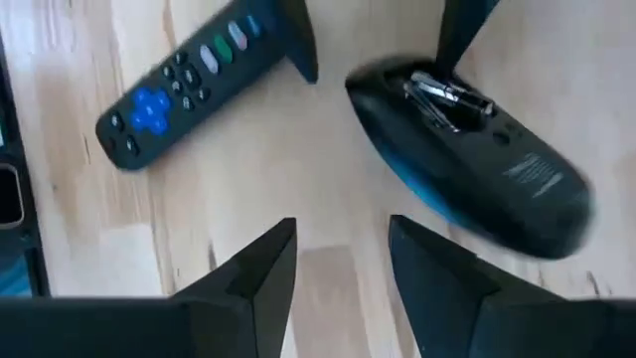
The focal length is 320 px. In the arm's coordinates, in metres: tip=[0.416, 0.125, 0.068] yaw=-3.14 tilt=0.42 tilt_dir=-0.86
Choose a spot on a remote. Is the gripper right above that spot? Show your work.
Remote: at (184, 89)
Where the gripper would land: (371, 207)
Gap right in the image: about -0.102 m
Gap up in the image: about 0.064 m
Image right, in the arm's axes = (cos(yaw), sin(yaw)) = (cos(-3.14), sin(-3.14)) = (-1.000, -0.002)
Image up, in the arm's axes = (-sin(yaw), cos(yaw)) = (0.002, -1.000)
Move = gap right * image right + gap up * image up = -0.102 * (-1.000, -0.002) + 0.064 * (0.002, -1.000) = (0.102, -0.064) m
New position = tip + move = (0.416, 0.125) + (0.102, -0.064) = (0.518, 0.061) m
Distance to move = sqrt(0.102^2 + (-0.064)^2) = 0.120 m
Lined up (within 0.02 m)? 0.120 >= 0.02, so no
